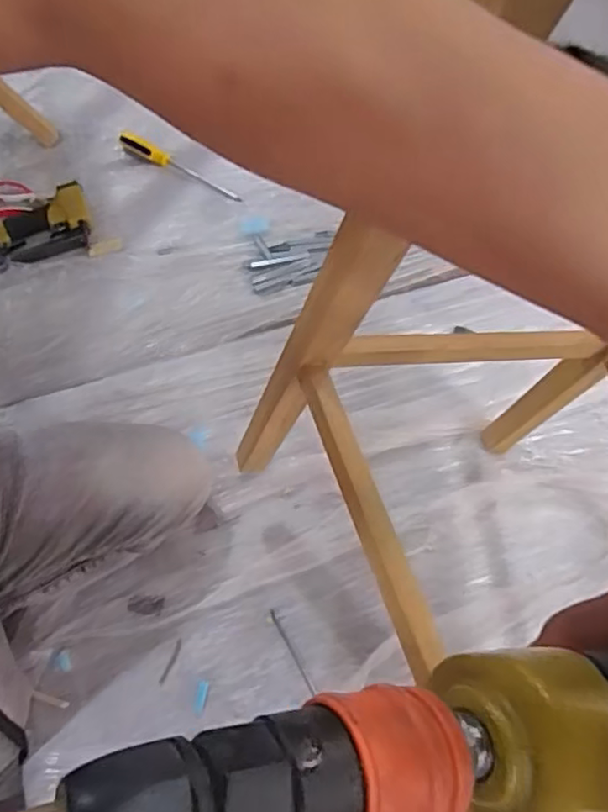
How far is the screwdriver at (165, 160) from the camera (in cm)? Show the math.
Opposite edges: (118, 136), (239, 202)
True span across the line of sight ≈ 25.7 cm
Span in the image = √((239 − 118)² + (202 − 136)²) = 138 px
Focal length ≈ 620 px
Distance = focal length × true span ÷ span in the image = 620 × 25.7 ÷ 138 = 115.5 cm
